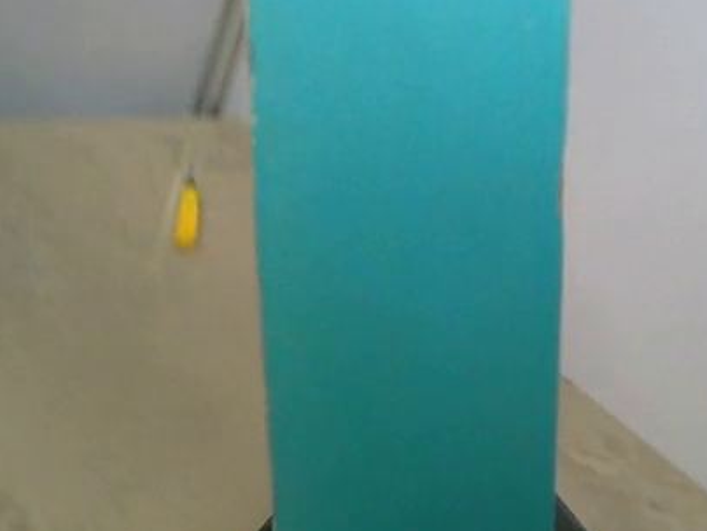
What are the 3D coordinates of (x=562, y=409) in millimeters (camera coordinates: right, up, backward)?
(195, -134, -623)

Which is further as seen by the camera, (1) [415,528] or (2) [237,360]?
(2) [237,360]

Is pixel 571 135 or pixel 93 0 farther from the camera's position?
pixel 93 0

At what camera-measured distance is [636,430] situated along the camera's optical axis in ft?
2.083

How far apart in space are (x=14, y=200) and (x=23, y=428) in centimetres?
23.8

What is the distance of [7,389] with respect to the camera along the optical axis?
423 mm

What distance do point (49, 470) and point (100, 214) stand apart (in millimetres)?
268

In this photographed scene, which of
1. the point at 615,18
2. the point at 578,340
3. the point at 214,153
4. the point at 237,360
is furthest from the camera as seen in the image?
the point at 214,153

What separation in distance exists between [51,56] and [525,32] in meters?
0.749

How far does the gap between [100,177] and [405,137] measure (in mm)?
642

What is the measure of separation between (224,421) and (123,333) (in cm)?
9.9

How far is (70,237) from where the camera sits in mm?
563

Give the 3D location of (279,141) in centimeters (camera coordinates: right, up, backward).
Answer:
(-0.6, 1.0, -5.4)

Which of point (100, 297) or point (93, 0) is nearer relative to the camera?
point (100, 297)

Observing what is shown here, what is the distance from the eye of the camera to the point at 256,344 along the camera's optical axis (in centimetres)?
53.9

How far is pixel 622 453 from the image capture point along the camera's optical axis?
23.63 inches

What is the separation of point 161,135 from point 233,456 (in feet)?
1.430

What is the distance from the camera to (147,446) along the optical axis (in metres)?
0.425

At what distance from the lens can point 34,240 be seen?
0.542 metres

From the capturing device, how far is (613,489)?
0.553 m

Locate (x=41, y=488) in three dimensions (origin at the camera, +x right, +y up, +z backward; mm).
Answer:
(-165, -118, -378)

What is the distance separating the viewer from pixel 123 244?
580mm

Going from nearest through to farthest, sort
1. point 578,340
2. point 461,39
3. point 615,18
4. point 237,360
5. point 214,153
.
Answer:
point 461,39 → point 237,360 → point 615,18 → point 578,340 → point 214,153
